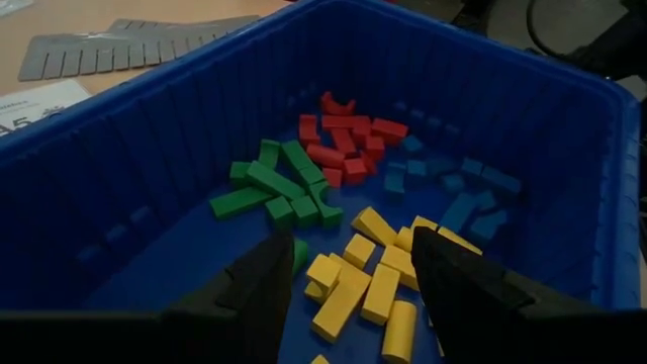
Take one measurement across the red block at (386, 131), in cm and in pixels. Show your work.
Physical size ≈ 5.2 cm
Edges: (372, 127), (403, 137)
Size in the image = √((403 - 372)² + (137 - 127)²) = 33 px
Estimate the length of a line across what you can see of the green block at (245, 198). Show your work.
Physical size ≈ 7.4 cm
Edges: (213, 210), (266, 192)
Size in the image = √((266 - 213)² + (210 - 192)²) = 56 px
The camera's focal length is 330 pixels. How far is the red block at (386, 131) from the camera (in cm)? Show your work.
Distance = focal length · physical size / size in the image = 330 · 5.2 / 33 = 52.0 cm
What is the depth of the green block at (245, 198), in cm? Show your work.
Distance = focal length · physical size / size in the image = 330 · 7.4 / 56 = 43.6 cm
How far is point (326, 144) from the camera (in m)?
0.536
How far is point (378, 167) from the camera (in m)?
0.519
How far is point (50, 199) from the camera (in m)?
0.288
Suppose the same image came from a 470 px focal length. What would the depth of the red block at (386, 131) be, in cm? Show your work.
Distance = focal length · physical size / size in the image = 470 · 5.2 / 33 = 74.1 cm
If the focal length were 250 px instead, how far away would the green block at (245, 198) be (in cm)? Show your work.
Distance = focal length · physical size / size in the image = 250 · 7.4 / 56 = 33.0 cm
